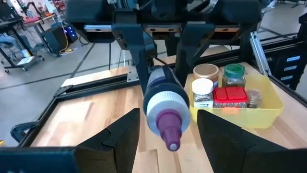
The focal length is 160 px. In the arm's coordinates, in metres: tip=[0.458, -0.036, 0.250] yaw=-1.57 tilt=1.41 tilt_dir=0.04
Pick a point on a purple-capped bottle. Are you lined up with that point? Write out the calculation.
Purple-capped bottle: pixel (165, 103)
Spot straight below the gripper: (169, 114)
Offset right in the image ≈ 0.000 m
Offset up in the image ≈ -0.009 m, after correcting for the viewing angle (in raw pixels, the point is above the landing spot)
Image right, in the arm's axes = (cos(yaw), sin(yaw)) = (cos(-1.57), sin(-1.57)) = (0.001, -1.000)
Image up, in the arm's axes = (-sin(yaw), cos(yaw)) = (1.000, 0.001)
Move = offset right × image right + offset up × image up = 0.000 × (0.001, -1.000) + (-0.009) × (1.000, 0.001) = (-0.009, 0.000) m
New position = tip + move = (0.458, -0.036) + (-0.009, 0.000) = (0.449, -0.036) m
Distance to move = √((-0.009)² + 0.000²) = 0.009 m
Lined up (within 0.02 m)? 0.009 < 0.02, so yes
